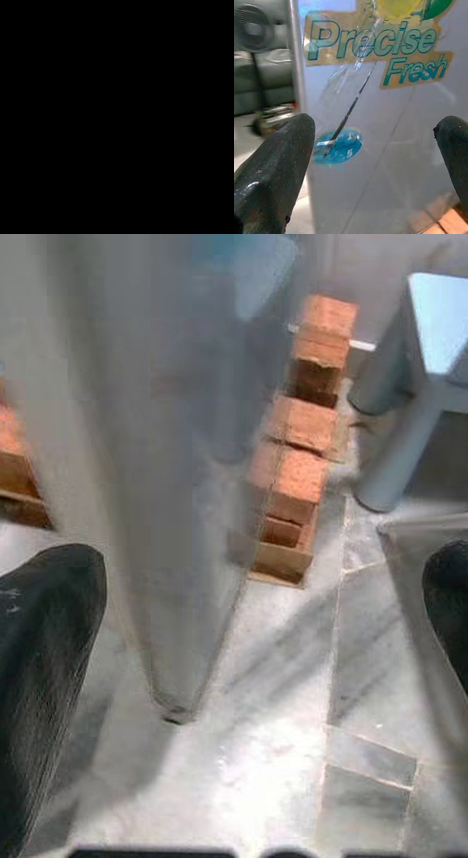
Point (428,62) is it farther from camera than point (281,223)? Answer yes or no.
Yes
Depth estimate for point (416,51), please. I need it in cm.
26.2 cm from the camera.
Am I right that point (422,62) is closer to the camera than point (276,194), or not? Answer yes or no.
No
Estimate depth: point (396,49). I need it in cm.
It's roughly 24.6 cm from the lens.
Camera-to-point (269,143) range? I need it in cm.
7.0 cm from the camera.
